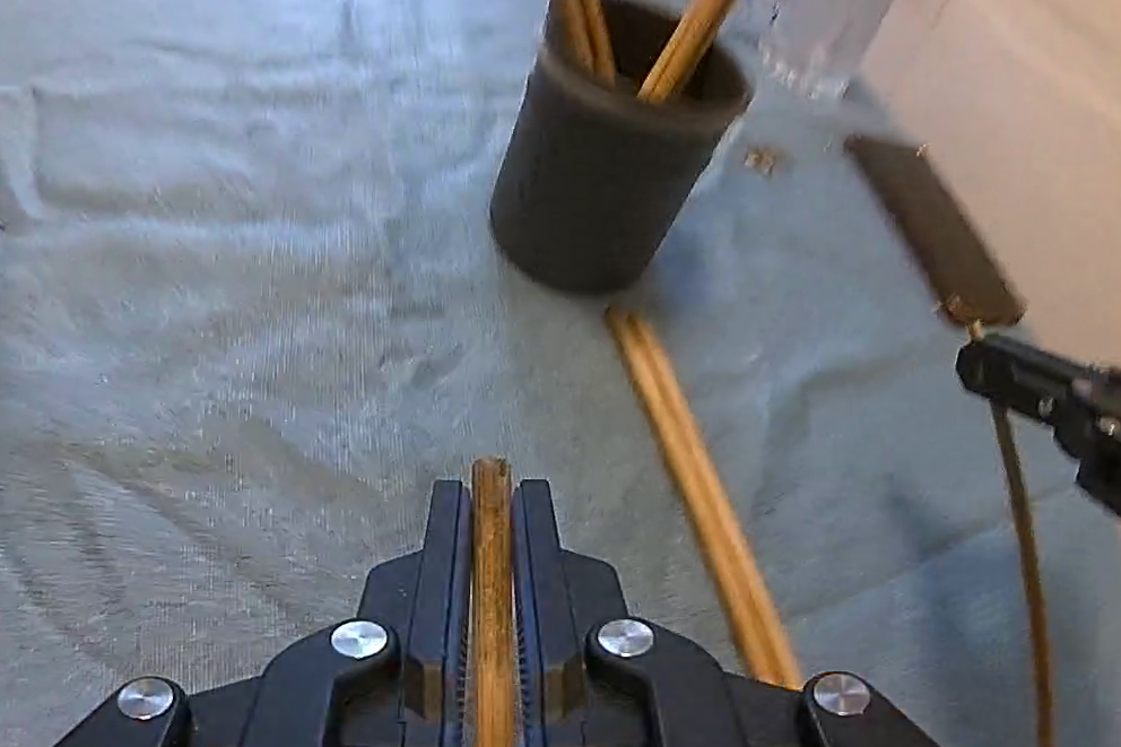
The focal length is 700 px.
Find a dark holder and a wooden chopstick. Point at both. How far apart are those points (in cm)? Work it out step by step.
Dark holder: at (599, 172), depth: about 23.7 cm
Wooden chopstick: at (700, 24), depth: about 24.0 cm
Difference in the image plane: about 7.4 cm
Depth difference = 24.0 - 23.7 = 0.3 cm
Distance = sqrt(difference in the image plane^2 + depth difference^2) = sqrt(7.4^2 + 0.3^2) = 7.4 cm
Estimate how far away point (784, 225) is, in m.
0.35
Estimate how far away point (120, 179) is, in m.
0.27
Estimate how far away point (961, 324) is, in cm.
33.7
